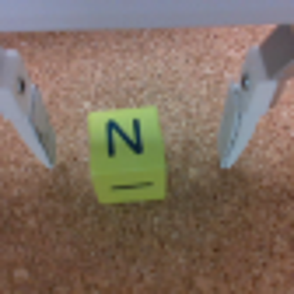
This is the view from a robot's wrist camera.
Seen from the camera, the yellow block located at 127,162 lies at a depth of 16.5 cm.
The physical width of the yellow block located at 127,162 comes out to 3.2 cm.
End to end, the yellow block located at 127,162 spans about 4.5 cm.
